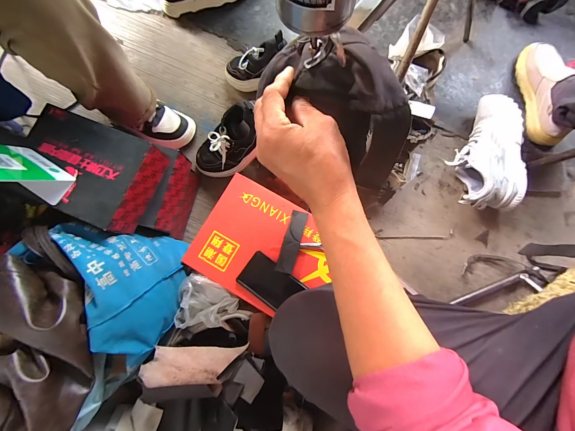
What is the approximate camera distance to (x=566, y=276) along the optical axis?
416 millimetres

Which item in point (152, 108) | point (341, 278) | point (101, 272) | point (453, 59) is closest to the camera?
point (341, 278)

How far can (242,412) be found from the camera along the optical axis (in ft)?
1.503

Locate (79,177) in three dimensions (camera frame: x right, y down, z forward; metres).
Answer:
(-0.354, -0.065, 0.470)

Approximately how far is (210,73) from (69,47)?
0.417 m

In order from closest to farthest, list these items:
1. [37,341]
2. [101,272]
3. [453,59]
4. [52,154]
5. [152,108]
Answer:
[37,341] < [101,272] < [52,154] < [152,108] < [453,59]

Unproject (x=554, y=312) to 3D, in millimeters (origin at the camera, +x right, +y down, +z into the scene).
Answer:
(318, 115, 328)

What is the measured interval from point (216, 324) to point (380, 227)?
44.1cm

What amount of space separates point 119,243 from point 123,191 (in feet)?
0.293

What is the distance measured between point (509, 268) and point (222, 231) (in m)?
0.663

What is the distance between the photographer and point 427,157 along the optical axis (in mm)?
725

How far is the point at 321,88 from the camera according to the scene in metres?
0.278

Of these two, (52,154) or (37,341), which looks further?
(52,154)

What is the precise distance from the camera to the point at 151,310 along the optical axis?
476 millimetres

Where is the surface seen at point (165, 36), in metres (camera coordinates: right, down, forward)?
(-0.341, -0.501, 0.772)

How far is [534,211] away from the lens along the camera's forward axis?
67.3 cm

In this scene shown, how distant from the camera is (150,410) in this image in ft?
1.595

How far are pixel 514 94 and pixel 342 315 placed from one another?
82.4 cm

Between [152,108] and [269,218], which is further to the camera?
[152,108]

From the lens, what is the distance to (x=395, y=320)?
233mm

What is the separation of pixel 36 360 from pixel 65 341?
3.8 centimetres

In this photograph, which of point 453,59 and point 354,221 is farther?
point 453,59

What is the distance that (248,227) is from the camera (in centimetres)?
57.5
